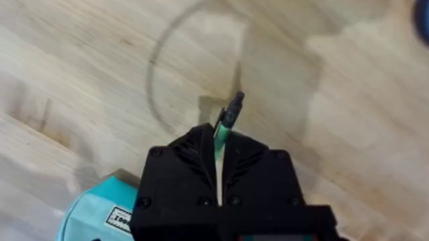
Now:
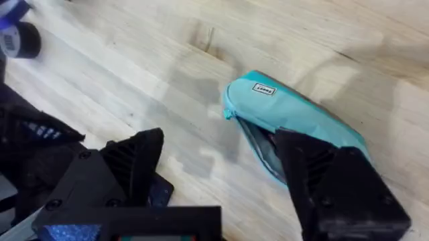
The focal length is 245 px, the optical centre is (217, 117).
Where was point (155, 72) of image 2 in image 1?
out of view
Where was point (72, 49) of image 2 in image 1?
out of view
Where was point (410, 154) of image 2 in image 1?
out of view
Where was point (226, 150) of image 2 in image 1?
out of view
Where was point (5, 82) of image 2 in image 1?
out of view
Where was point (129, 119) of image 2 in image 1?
out of view
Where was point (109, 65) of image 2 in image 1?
out of view
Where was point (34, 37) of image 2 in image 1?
out of view
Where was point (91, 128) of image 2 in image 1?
out of view
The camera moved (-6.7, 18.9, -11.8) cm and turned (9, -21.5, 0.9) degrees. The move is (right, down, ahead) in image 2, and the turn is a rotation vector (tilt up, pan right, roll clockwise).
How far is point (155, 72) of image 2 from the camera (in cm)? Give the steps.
In image 1: out of view, so can't triangulate
Depth ≈ 50.7 cm
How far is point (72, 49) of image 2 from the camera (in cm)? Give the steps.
In image 1: out of view, so can't triangulate
Depth ≈ 59.9 cm
